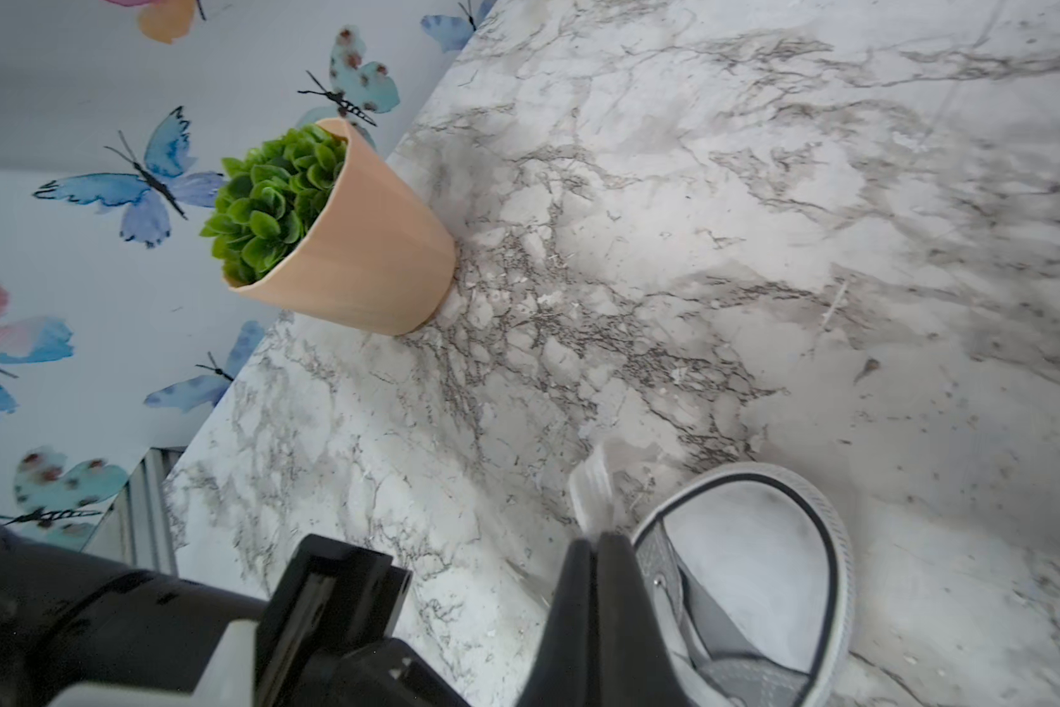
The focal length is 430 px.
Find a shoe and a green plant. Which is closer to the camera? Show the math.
Shoe: at (743, 550), depth: about 16.8 cm
Green plant: at (274, 193), depth: about 29.7 cm
Depths: 16.8 < 29.7
Closer to the camera: shoe
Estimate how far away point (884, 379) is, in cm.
20.5
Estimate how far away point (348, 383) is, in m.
0.396
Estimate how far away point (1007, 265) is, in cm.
20.0
